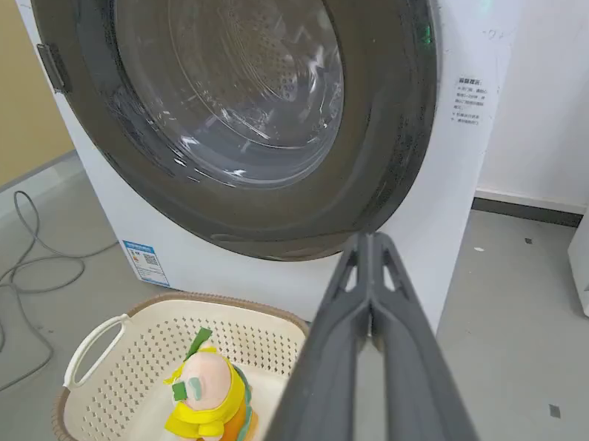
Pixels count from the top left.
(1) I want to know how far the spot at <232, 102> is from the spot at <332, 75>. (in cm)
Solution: 16.0cm
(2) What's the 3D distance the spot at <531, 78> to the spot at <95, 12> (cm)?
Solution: 80.6cm
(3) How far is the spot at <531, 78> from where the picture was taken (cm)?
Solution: 73.3cm
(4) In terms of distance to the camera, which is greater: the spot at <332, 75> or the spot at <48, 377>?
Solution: The spot at <48, 377>
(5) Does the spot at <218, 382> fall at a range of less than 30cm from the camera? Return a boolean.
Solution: False
